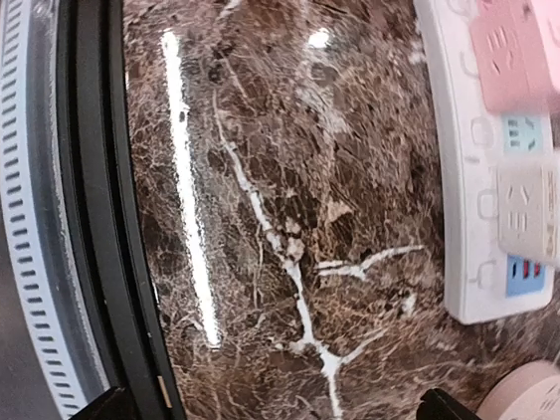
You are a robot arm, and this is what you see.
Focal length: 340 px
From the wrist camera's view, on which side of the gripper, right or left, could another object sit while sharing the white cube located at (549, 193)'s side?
Right
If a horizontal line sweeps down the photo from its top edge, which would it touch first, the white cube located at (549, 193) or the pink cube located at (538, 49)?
The pink cube
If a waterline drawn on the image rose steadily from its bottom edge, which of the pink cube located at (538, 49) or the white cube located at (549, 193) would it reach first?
The white cube
